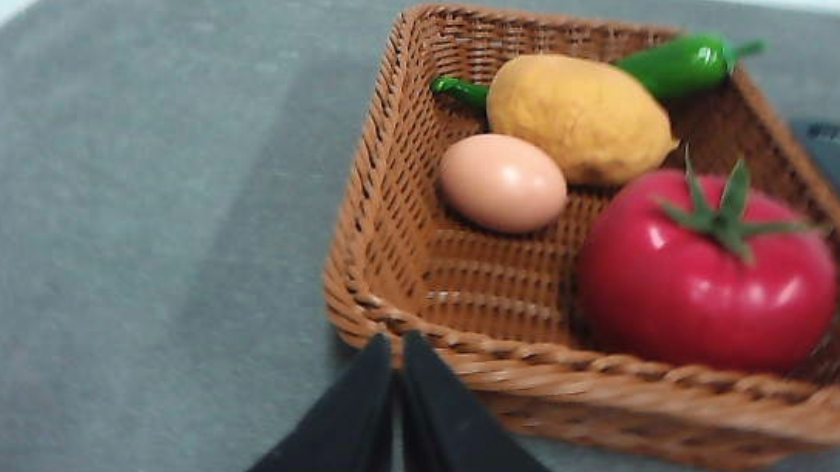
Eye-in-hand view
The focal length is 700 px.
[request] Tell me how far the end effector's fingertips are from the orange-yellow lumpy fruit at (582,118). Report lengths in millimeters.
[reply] About 234 millimeters.
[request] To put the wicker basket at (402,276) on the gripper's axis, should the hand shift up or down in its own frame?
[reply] Down.
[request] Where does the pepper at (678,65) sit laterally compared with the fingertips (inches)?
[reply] 6 inches right.
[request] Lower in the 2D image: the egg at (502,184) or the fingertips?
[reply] The fingertips.
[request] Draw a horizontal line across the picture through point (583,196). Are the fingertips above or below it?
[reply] Below.
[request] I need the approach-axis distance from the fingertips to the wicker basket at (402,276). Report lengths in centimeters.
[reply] About 14 centimeters.
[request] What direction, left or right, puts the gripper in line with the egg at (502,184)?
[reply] Right.
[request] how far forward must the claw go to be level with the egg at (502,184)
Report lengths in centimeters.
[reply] About 18 centimeters.
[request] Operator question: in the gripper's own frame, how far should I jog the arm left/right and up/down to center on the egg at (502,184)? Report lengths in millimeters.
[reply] 45 millimeters right, 36 millimeters down.
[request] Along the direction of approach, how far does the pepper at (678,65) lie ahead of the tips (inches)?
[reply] About 11 inches.
